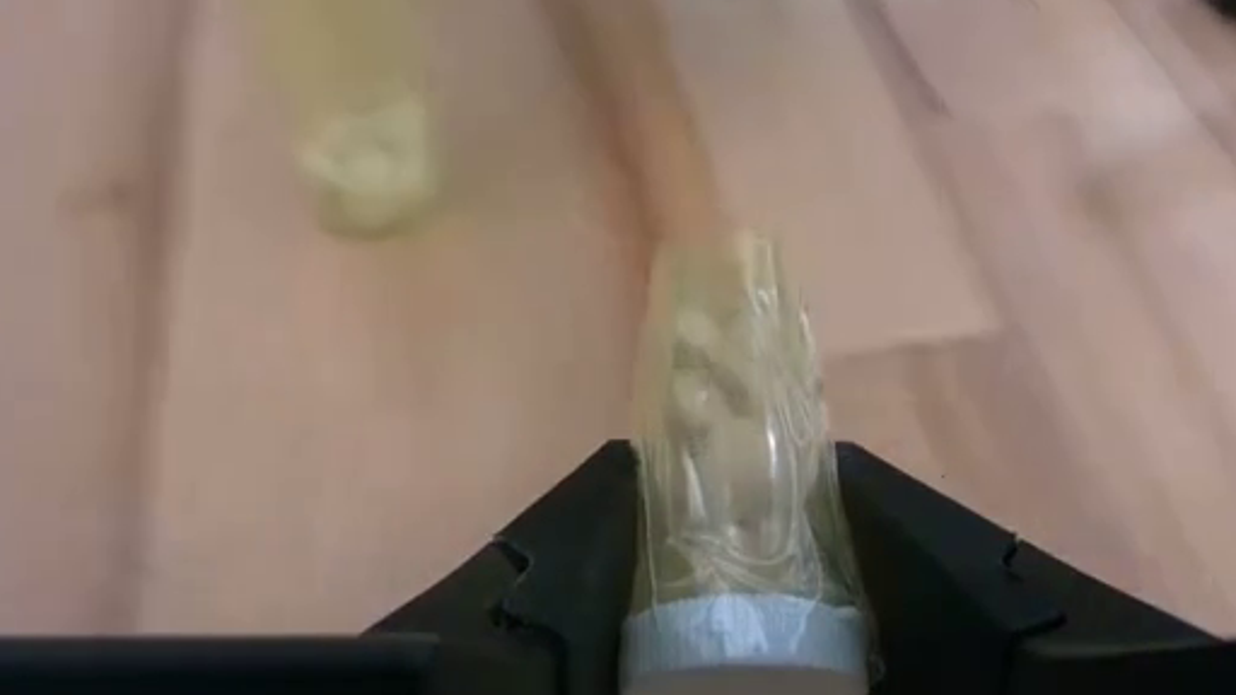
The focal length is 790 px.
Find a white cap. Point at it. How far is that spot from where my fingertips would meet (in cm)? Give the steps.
Where the fingertips would meet: at (744, 471), depth ~ 10.9 cm
White cap: at (749, 662), depth ~ 7.1 cm
Ahead = object depth - fingertip depth = 7.1 - 10.9 = -3.8 cm
Right of the fingertips ~ -0.3 cm
Down from the fingertips ~ 1.1 cm
Distance = sqrt(ahead**2 + right**2 + down**2) = sqrt((-3.8)**2 + (-0.3)**2 + 1.1**2) = 4.0 cm
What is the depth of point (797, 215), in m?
0.14
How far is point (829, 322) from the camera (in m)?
0.13
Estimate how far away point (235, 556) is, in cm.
10.1
